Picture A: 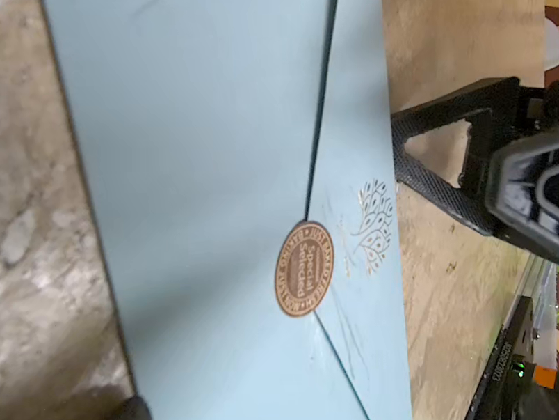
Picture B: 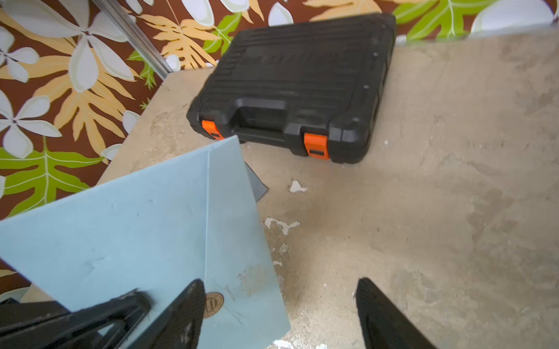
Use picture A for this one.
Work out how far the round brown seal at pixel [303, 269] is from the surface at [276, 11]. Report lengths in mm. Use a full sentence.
Taking depth into account, the round brown seal at pixel [303, 269] and the surface at [276, 11] are 71 mm apart.
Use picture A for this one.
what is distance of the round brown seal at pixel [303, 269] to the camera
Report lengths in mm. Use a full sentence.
The range from the camera to the round brown seal at pixel [303, 269] is 147 mm.
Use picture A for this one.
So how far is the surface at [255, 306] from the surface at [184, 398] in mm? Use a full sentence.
The surface at [184, 398] lies at a distance from the surface at [255, 306] of about 27 mm.
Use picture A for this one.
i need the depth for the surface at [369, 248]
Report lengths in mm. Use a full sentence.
The surface at [369, 248] lies at roughly 178 mm from the camera.
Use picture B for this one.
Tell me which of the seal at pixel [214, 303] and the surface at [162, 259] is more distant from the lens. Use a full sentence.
In terms of distance to the camera, between the seal at pixel [214, 303] and the surface at [162, 259] the larger belongs to the seal at pixel [214, 303].
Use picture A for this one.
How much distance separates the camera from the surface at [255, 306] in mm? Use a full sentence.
The distance between the lens and the surface at [255, 306] is 132 mm.
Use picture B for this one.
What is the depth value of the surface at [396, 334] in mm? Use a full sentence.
The depth of the surface at [396, 334] is 65 mm.
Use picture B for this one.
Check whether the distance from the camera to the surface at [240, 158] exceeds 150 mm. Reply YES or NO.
NO
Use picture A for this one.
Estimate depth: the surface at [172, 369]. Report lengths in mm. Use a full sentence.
The image puts the surface at [172, 369] at a depth of 112 mm.
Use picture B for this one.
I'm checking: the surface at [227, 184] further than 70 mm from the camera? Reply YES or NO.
YES
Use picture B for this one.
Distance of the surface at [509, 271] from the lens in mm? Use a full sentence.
The camera sees the surface at [509, 271] at a depth of 224 mm.
